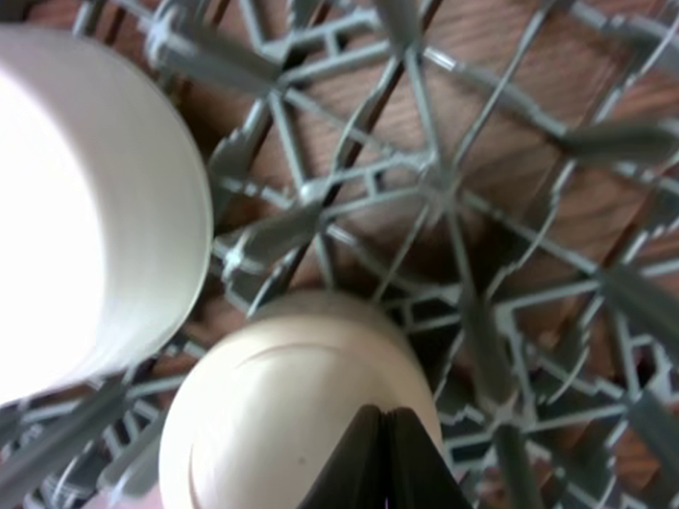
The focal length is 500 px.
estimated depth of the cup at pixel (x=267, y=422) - 4.2 inches.
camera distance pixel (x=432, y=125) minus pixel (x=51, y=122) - 2.2 inches.
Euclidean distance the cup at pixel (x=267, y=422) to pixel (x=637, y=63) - 6.3 inches.
